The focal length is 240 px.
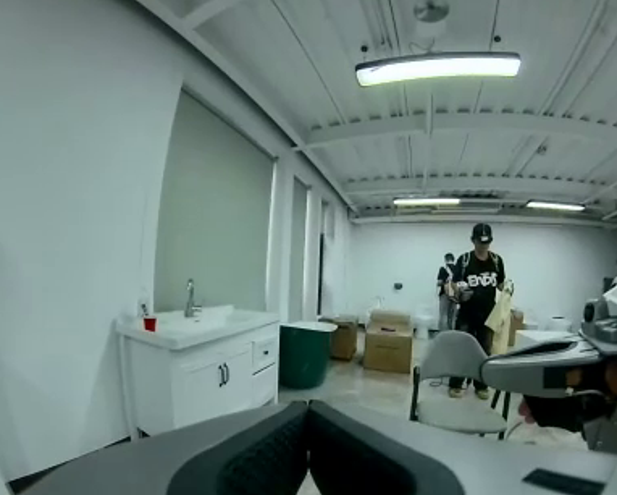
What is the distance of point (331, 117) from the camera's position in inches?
103.72

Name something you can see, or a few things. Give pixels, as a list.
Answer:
- person [477,303]

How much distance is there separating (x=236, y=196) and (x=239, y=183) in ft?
0.48

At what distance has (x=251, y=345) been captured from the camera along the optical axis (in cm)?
144.6

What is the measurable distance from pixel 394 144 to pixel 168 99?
2.64 meters

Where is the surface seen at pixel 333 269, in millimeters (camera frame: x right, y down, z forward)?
(449, 387, 4329)

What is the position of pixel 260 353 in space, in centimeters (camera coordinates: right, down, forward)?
(-32.5, 71.4, 153.4)

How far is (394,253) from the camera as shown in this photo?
4720 millimetres

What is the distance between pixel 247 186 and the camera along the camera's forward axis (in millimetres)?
2396

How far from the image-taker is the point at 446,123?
2275 millimetres

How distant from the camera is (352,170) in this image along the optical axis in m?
3.87

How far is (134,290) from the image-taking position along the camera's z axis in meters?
1.21

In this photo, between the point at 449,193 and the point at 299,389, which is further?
the point at 449,193

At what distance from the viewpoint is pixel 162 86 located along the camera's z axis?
1.36 m

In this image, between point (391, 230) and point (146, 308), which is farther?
point (391, 230)

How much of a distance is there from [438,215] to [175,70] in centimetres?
457.3

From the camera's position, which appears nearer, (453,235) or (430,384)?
(430,384)

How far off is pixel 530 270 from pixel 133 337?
237.53 inches
